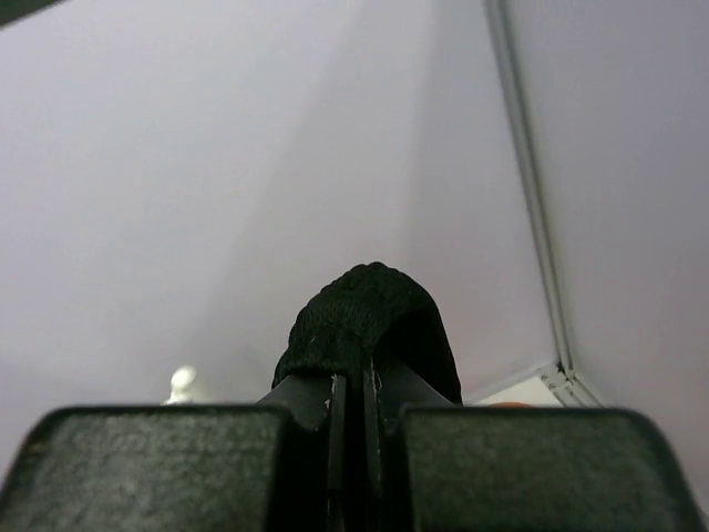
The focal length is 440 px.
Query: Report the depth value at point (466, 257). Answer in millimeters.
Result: That's 819 mm.
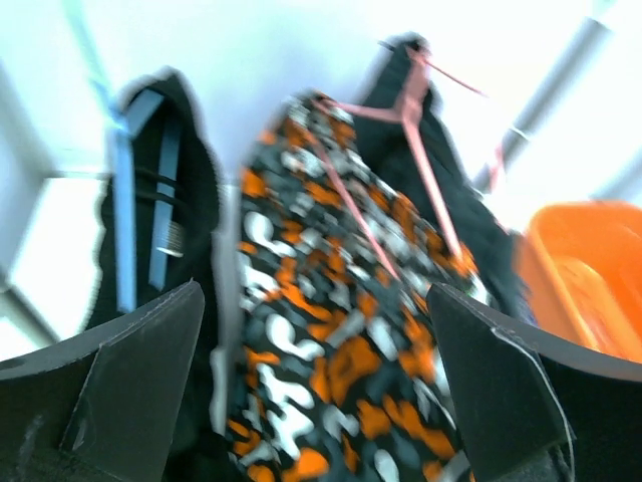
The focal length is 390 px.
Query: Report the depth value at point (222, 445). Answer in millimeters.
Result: That's 431 mm.
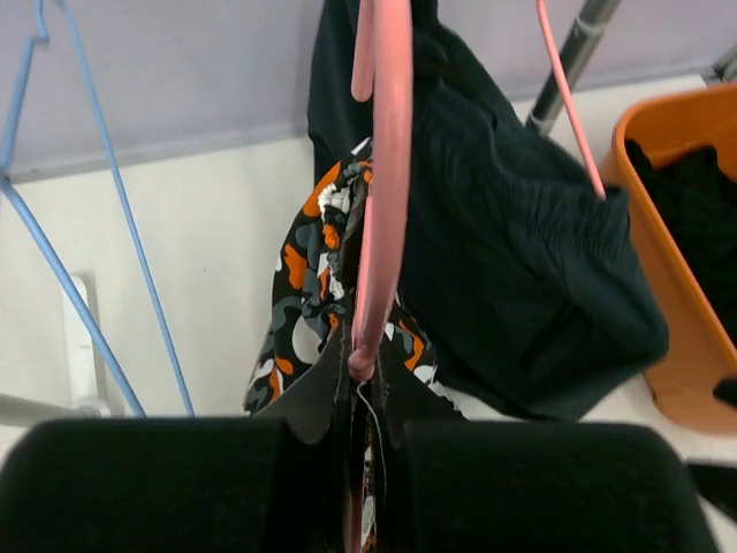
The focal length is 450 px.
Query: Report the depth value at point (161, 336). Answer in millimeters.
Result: That's 554 mm.
